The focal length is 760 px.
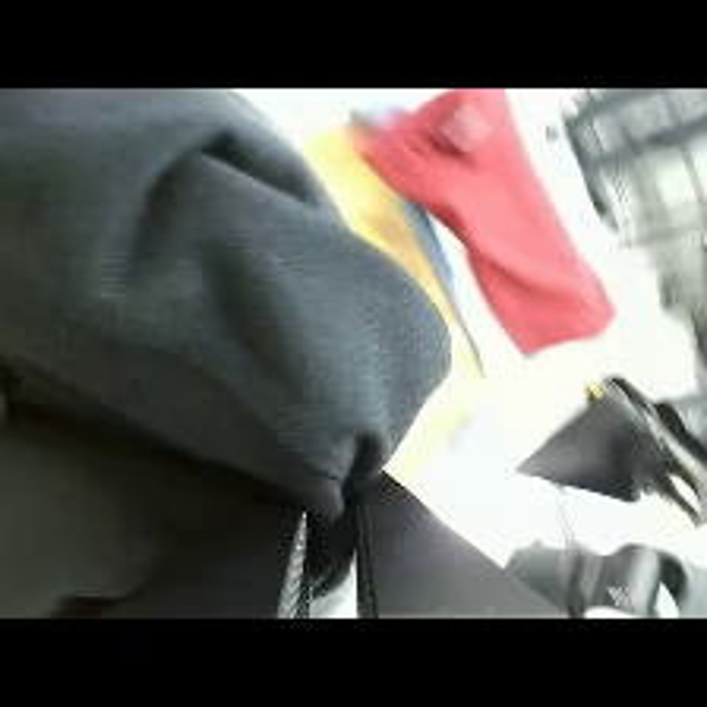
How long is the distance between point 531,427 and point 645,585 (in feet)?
0.837

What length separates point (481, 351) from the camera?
812 mm

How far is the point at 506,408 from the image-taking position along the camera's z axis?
85.8 cm

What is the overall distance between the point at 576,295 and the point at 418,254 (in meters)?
0.166

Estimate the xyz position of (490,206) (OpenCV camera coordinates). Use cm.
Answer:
(16.0, -15.7, 75.2)

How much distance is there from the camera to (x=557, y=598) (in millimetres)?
694

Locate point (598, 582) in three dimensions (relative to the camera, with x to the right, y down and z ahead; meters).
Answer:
(0.242, 0.196, 0.684)

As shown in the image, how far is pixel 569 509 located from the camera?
0.885 metres

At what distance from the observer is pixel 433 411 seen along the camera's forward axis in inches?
30.59

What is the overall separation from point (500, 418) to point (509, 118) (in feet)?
1.048

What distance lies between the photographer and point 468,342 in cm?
82.3

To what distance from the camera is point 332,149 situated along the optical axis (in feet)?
2.377

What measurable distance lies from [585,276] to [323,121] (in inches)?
12.28

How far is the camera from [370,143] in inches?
29.32

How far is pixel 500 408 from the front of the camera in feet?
2.795

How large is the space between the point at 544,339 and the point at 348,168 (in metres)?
0.281

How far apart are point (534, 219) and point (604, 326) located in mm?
143

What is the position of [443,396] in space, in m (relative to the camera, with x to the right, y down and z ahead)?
(0.119, 0.032, 0.792)
